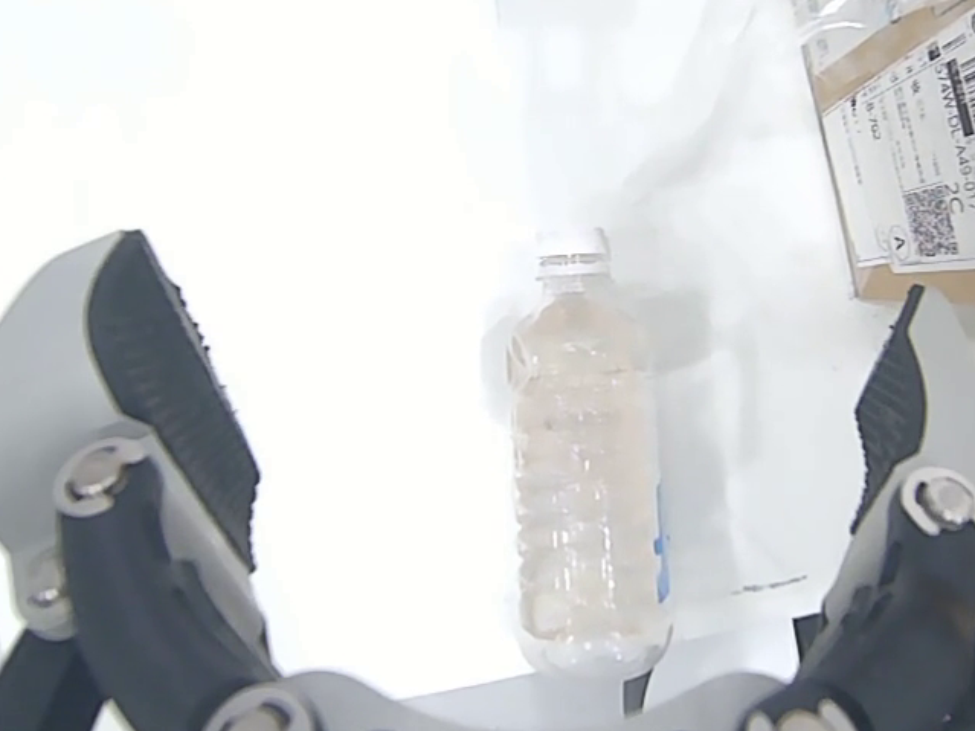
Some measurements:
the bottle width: 6.1cm
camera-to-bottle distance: 28.9cm
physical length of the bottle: 17.7cm
